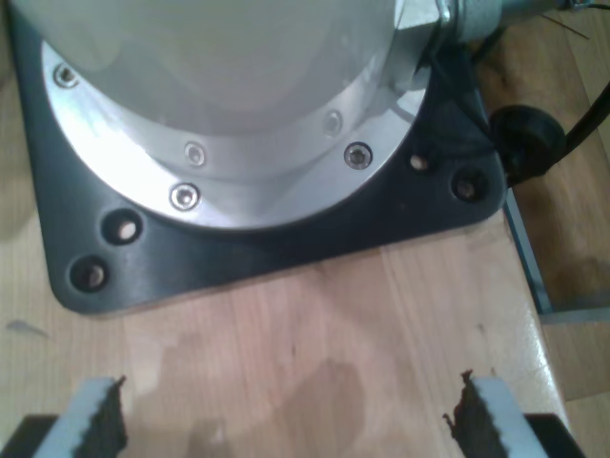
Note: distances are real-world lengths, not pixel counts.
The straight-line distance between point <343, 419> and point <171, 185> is 9.0 centimeters.
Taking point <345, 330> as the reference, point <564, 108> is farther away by 83.9 centimeters.
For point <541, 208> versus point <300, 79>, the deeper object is point <541, 208>.
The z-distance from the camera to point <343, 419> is 18.3 centimeters.
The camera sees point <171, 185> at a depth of 17.8 centimeters.
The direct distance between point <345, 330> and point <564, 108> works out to 97.9 centimeters.
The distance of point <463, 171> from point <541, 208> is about 87.2 centimeters.
